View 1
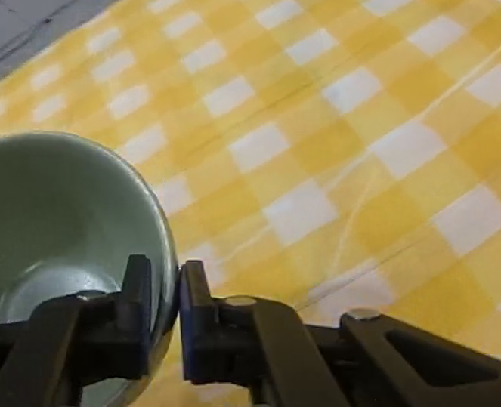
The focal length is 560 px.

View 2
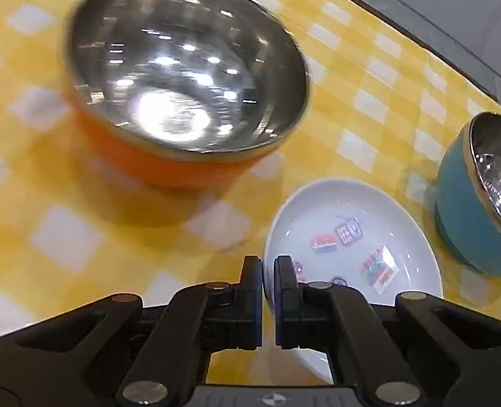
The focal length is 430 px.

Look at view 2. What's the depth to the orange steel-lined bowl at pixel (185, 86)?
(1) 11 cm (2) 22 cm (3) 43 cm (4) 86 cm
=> 2
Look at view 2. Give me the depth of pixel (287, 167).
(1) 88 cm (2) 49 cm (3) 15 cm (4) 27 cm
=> 4
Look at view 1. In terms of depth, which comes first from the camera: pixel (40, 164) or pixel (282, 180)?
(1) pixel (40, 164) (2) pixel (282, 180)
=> 1
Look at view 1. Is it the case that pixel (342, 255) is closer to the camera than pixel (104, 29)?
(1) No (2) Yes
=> 2
